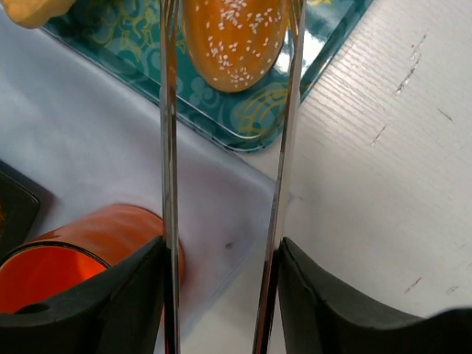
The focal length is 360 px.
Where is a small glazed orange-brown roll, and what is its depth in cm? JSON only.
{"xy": [234, 16], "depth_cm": 16.7}
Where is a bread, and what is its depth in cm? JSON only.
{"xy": [30, 0], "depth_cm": 16.6}
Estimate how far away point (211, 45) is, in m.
0.174
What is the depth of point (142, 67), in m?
0.223
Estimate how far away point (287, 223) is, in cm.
24.0
